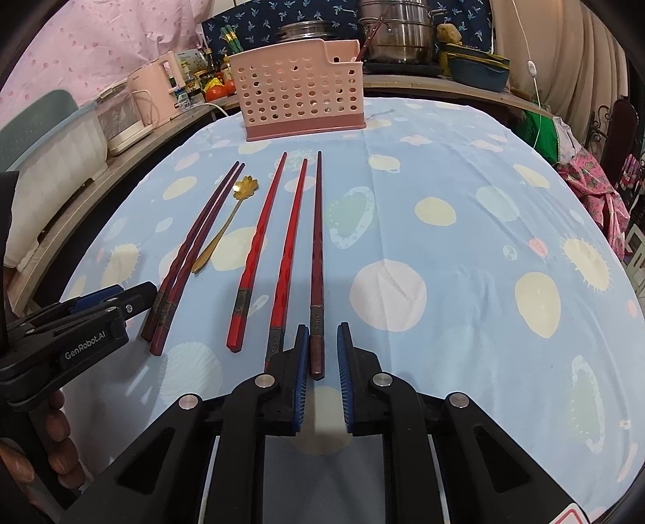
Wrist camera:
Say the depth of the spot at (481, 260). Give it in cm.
Roughly 14.6cm.
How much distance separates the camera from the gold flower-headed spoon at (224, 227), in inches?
Roughly 8.0in.
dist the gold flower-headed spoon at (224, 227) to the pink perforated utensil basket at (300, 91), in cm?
Roughly 23.0cm.
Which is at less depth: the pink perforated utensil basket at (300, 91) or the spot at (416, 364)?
The spot at (416, 364).
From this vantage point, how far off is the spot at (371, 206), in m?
Roughly 0.194m.
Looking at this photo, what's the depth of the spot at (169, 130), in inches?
Roughly 17.1in.
